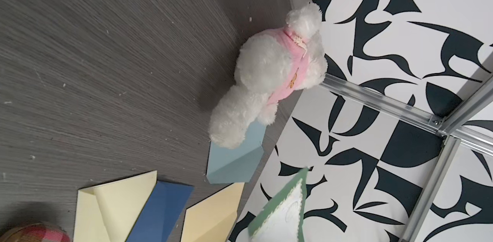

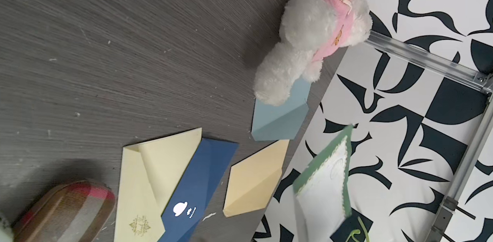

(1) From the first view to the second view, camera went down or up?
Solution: down
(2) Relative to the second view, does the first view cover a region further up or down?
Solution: up
